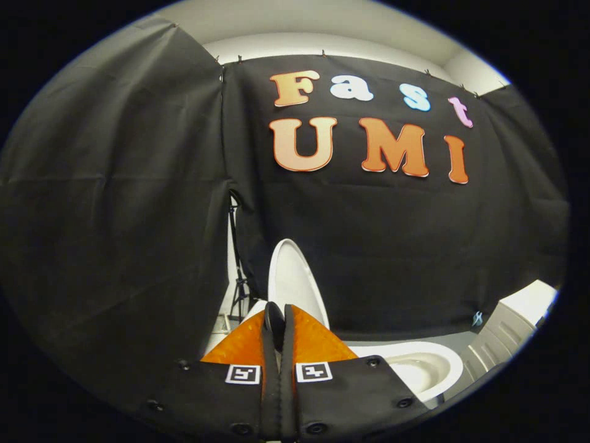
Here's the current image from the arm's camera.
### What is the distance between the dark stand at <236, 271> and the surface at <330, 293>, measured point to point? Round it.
roughly 63 cm

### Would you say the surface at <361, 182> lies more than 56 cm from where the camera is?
yes

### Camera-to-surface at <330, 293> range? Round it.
roughly 117 cm

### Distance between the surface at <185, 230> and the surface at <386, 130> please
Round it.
roughly 117 cm

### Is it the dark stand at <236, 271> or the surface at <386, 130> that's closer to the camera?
the surface at <386, 130>

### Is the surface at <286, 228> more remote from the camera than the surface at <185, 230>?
yes

